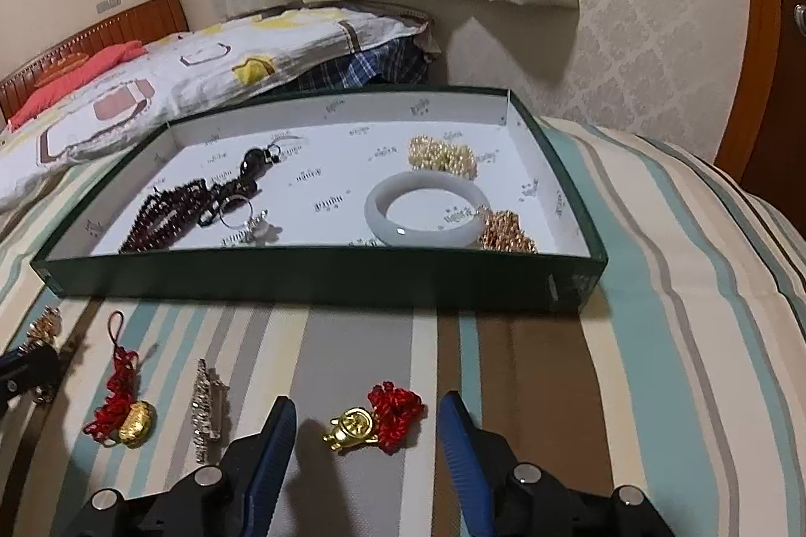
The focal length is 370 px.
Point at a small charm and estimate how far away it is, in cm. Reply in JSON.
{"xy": [398, 407], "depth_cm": 12.0}
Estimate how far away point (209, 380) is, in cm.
13.8
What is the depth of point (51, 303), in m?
0.191
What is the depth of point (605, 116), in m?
0.534
